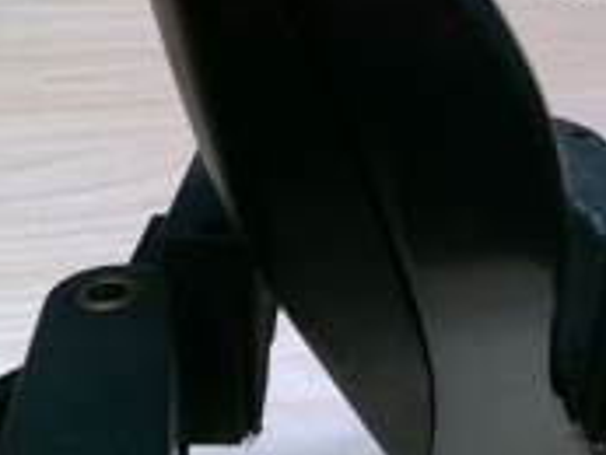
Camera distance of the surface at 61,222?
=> 28.7 cm
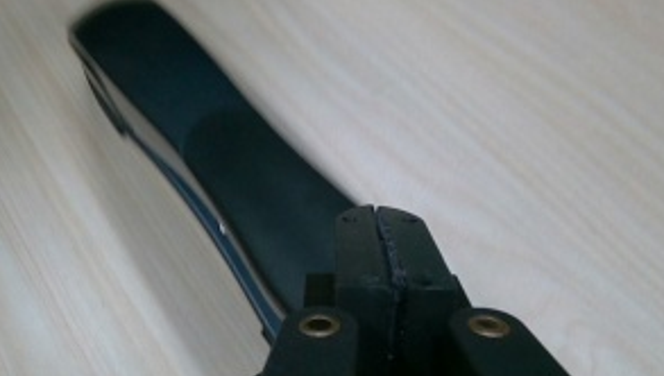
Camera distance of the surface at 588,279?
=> 22.3 cm
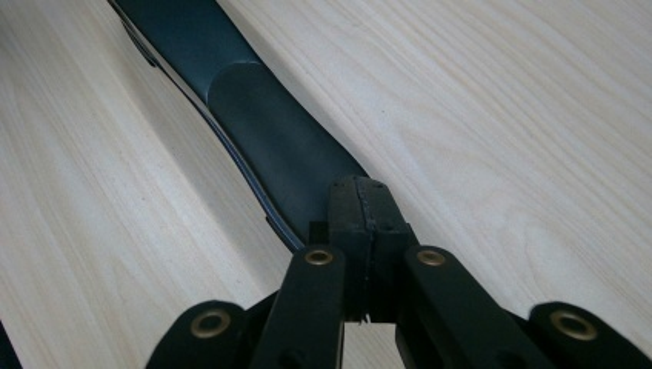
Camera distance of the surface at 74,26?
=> 23.2 cm
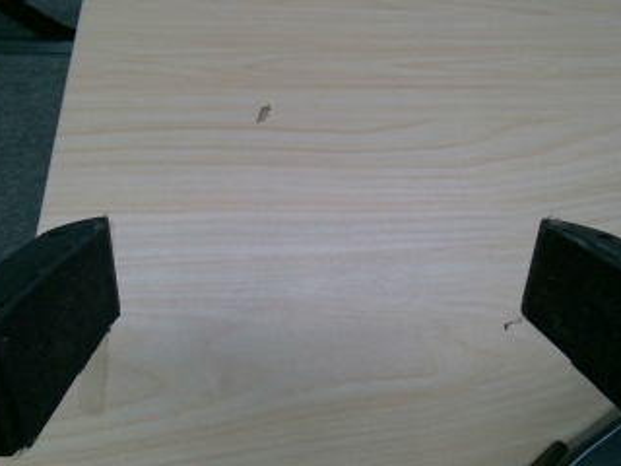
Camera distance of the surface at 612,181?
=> 25.6 cm
